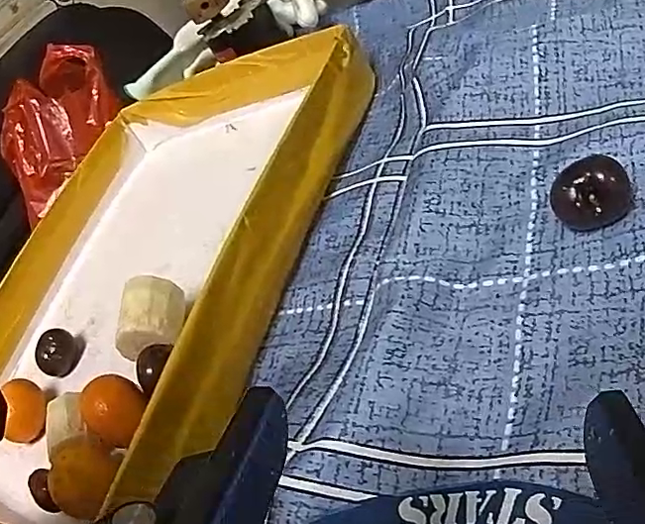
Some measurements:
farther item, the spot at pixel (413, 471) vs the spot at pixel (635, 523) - The spot at pixel (413, 471)
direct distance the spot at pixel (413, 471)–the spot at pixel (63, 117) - 93 centimeters
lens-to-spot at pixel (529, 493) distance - 16 centimeters
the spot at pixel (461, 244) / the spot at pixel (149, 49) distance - 147 centimeters
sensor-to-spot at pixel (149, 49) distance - 150 centimeters
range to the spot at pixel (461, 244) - 23 centimeters
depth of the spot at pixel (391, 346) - 21 centimeters
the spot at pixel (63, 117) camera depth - 93 centimeters
